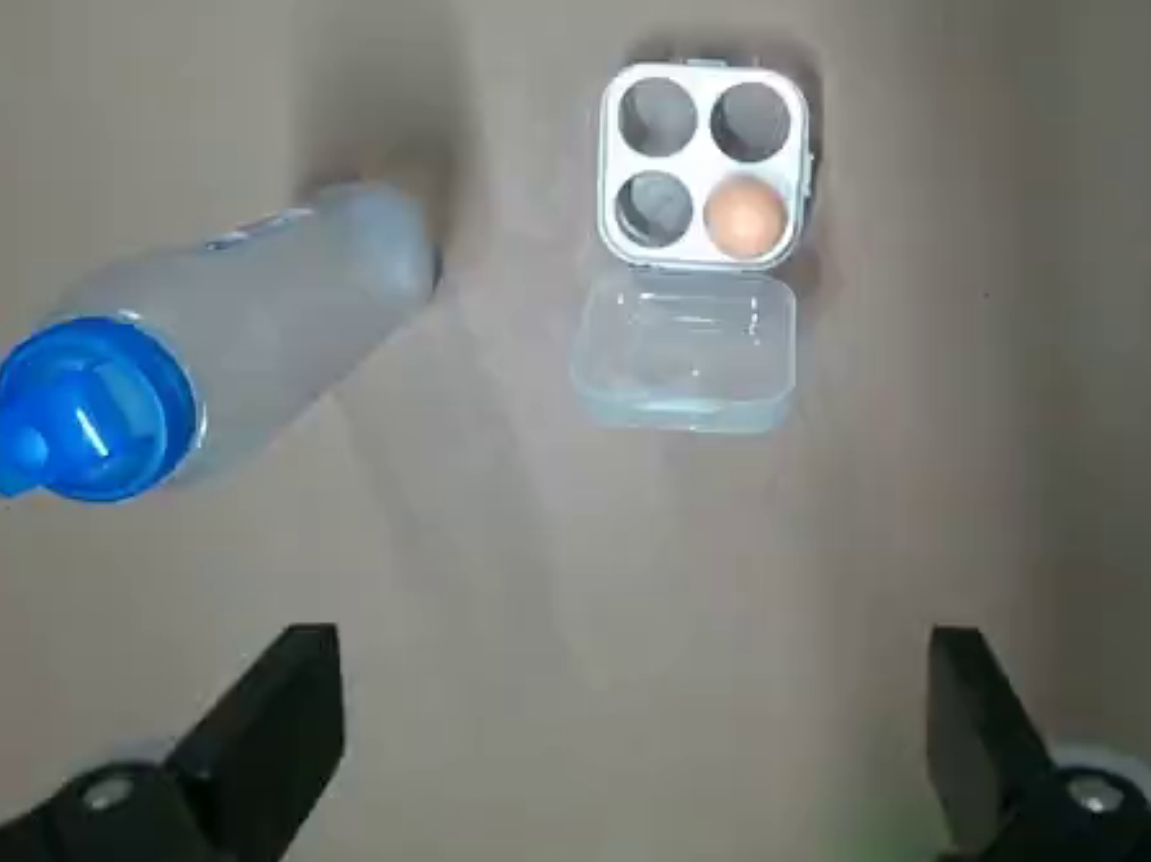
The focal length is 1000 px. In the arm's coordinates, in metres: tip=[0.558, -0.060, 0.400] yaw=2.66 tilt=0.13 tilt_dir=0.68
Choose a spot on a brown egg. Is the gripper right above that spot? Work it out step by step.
Brown egg: pixel (745, 212)
Spot straight below the gripper: (726, 246)
Error right in the image: about 0.010 m
Error up in the image: about 0.018 m
Image right, in the arm's axes = (cos(yaw), sin(yaw)) = (cos(2.66), sin(2.66)) = (-0.886, 0.463)
Image up, in the arm's axes = (-sin(yaw), cos(yaw)) = (-0.463, -0.886)
Move = error right * image right + error up * image up = 0.010 * (-0.886, 0.463) + 0.018 * (-0.463, -0.886) = (-0.017, -0.011) m
New position = tip + move = (0.558, -0.060) + (-0.017, -0.011) = (0.541, -0.071) m
Distance to move = sqrt((-0.017)^2 + (-0.011)^2) = 0.02025 m
Lined up (within 0.02 m)? 0.02025 >= 0.02, so no
